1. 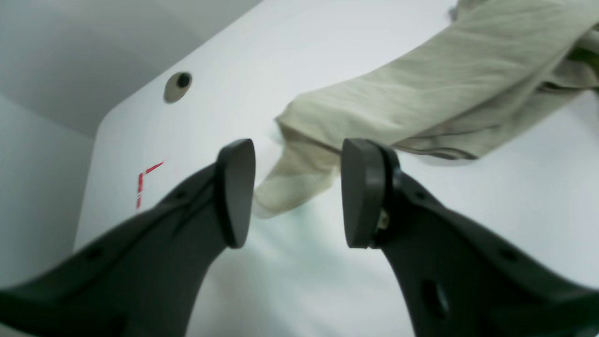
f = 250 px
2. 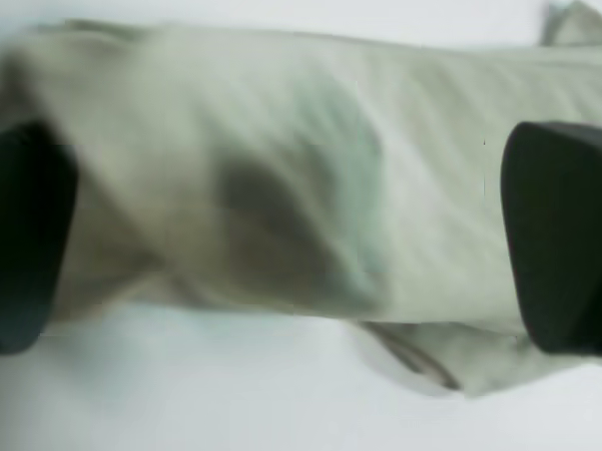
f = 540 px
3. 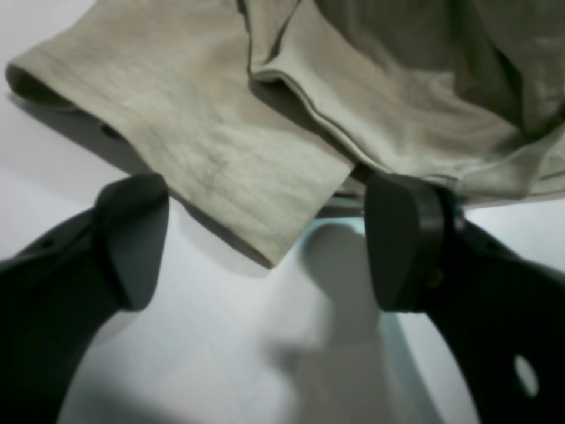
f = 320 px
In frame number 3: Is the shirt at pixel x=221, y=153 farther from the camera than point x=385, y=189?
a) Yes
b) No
a
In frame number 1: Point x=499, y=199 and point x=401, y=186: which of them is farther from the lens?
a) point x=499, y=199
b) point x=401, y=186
a
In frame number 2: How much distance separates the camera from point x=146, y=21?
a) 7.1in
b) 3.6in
a
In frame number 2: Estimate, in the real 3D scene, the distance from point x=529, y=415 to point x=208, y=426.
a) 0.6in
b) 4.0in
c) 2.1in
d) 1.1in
b
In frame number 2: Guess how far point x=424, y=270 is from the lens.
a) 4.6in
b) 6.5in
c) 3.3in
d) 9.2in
b
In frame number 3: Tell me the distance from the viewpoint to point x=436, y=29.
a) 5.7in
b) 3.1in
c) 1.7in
a
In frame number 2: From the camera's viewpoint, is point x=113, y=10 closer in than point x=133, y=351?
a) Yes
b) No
b
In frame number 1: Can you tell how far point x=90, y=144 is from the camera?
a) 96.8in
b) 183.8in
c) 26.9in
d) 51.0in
c
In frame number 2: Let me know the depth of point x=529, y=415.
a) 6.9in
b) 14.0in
a
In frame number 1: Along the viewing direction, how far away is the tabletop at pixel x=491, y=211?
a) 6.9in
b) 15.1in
a
